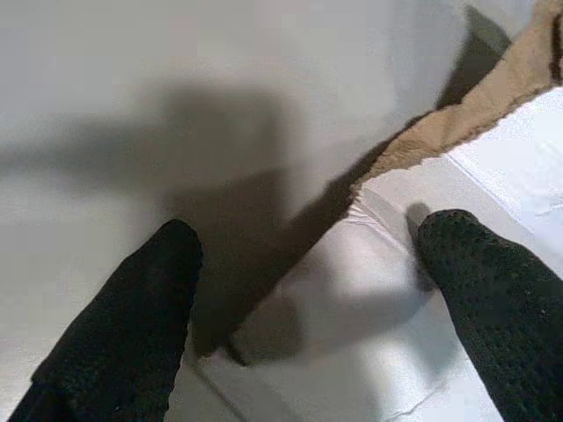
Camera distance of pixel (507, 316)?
The depth is 6.5 centimeters.
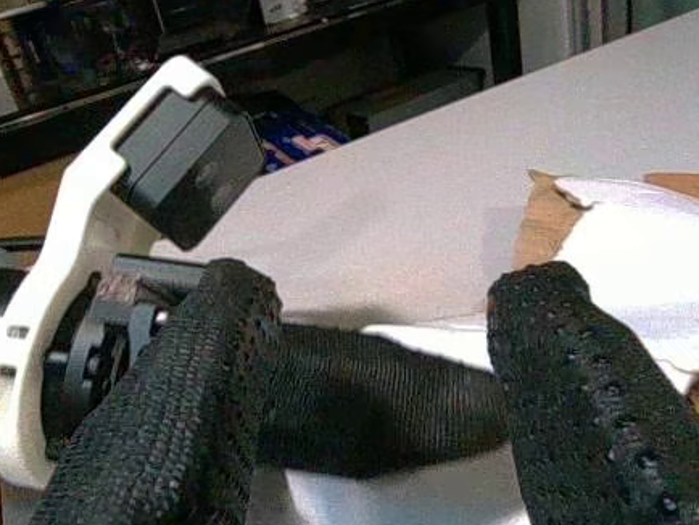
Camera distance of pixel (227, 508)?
The depth is 6.8 centimeters.
